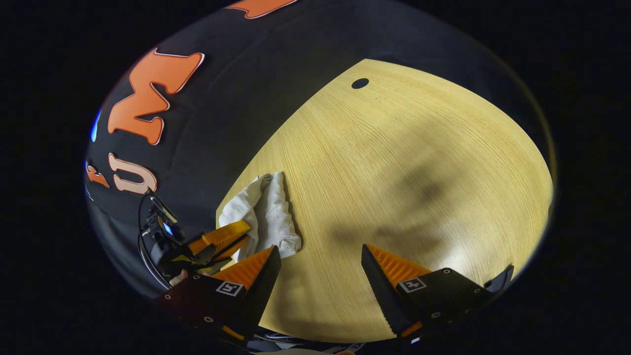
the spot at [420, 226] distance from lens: 17 centimetres
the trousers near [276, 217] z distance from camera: 31 centimetres
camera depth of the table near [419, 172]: 19 centimetres
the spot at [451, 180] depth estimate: 16 centimetres
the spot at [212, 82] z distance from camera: 27 centimetres
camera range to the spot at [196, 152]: 43 centimetres
